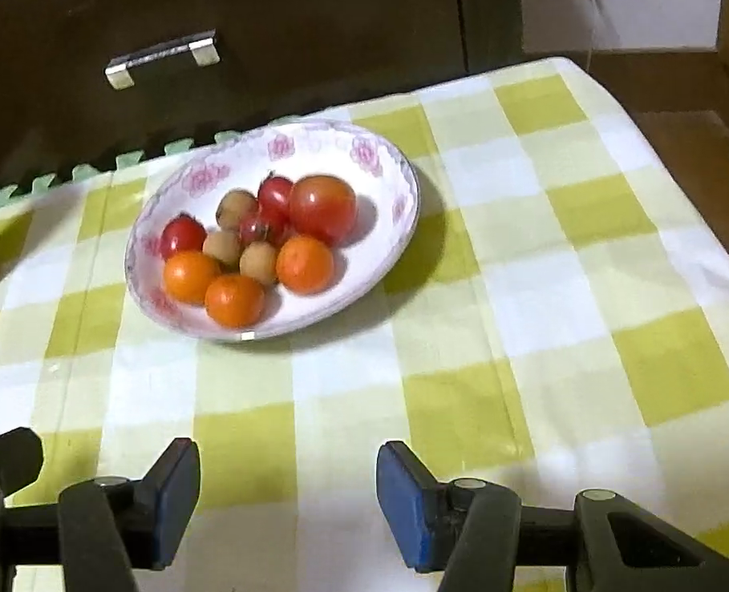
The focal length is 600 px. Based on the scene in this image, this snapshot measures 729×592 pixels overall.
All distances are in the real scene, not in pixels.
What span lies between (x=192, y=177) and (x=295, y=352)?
0.525 ft

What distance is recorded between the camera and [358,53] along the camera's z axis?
0.438m

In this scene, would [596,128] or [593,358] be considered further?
[596,128]

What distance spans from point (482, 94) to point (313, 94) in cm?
13.4

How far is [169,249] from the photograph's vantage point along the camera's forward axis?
1.176 feet

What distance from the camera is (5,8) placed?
1.220ft

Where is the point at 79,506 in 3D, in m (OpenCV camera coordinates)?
(-0.044, 0.033, 0.082)

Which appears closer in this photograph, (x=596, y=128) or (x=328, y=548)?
(x=328, y=548)

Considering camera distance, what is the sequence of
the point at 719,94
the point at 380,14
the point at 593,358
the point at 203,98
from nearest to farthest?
the point at 593,358 → the point at 380,14 → the point at 203,98 → the point at 719,94

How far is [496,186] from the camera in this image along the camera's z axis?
1.253ft

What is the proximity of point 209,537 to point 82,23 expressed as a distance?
38.5 cm

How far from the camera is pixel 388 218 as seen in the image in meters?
0.360

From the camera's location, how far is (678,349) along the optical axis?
0.925 ft

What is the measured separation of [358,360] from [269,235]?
0.097 meters

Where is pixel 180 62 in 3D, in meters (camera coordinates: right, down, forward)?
(-0.135, -0.180, 0.415)

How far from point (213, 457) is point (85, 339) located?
13.6 cm

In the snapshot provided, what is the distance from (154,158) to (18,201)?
0.137 meters

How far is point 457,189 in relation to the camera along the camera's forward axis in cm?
38.7

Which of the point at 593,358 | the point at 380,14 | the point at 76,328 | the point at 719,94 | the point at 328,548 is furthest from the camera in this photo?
the point at 719,94

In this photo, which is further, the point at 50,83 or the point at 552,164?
the point at 50,83

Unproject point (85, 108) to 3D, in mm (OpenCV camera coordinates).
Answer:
(-233, -163, 452)

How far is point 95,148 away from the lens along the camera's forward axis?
481mm

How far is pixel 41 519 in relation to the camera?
3.15 inches
